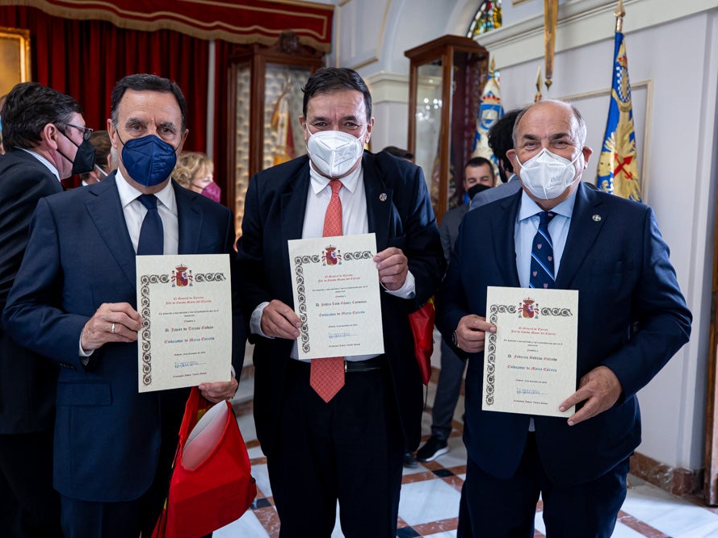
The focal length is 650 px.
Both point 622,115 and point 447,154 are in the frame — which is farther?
point 447,154

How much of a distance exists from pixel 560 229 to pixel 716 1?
7.21ft

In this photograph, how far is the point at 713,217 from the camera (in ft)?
10.7

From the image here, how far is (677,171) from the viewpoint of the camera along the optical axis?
3356 millimetres

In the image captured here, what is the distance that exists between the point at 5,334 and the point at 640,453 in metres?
3.20

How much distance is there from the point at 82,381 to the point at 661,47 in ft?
10.7

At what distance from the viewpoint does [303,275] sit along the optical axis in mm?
1666

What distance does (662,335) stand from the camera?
5.15 ft

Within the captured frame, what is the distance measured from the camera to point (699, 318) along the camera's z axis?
10.8ft

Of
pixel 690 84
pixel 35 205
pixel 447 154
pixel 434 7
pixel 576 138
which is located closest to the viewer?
pixel 576 138

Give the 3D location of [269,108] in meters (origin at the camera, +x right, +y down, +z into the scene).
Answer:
(-0.91, -1.64, 6.57)

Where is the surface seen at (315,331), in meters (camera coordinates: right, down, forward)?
(-0.11, 0.16, 1.67)

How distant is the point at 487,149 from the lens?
4409mm

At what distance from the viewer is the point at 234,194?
6832 millimetres

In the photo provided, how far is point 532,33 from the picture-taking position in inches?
167

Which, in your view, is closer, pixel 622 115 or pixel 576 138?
pixel 576 138

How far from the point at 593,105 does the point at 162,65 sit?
4727 millimetres

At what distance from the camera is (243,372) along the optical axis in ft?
16.7

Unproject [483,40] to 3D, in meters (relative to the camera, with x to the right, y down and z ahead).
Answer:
(0.90, -1.66, 4.70)

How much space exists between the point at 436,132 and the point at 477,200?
2.55 m

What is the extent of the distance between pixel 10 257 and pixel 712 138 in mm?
3130

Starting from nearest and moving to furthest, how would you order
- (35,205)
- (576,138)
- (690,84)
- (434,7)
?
(576,138)
(35,205)
(690,84)
(434,7)

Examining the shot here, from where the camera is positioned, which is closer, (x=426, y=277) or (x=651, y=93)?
(x=426, y=277)
